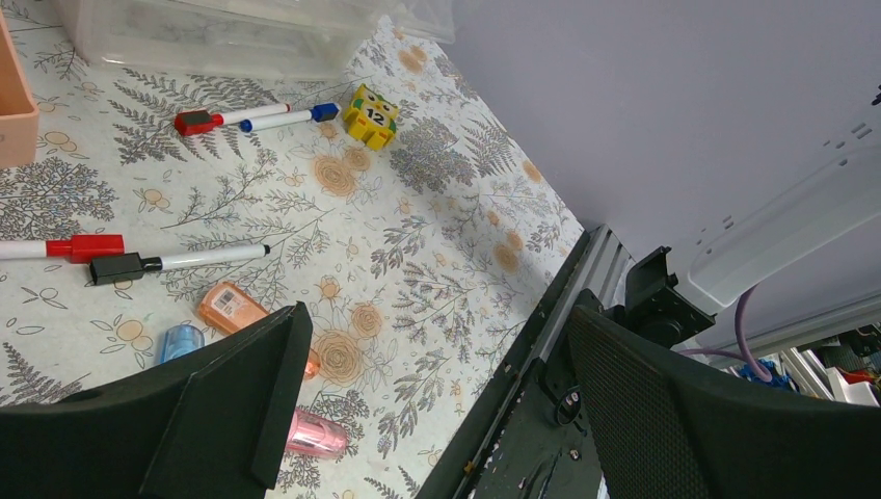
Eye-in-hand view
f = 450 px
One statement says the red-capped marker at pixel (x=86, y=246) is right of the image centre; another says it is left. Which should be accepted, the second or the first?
The second
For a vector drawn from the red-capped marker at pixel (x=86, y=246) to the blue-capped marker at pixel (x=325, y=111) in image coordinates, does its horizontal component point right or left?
Right
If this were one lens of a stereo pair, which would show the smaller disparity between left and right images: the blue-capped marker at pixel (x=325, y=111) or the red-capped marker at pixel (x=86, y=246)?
The blue-capped marker
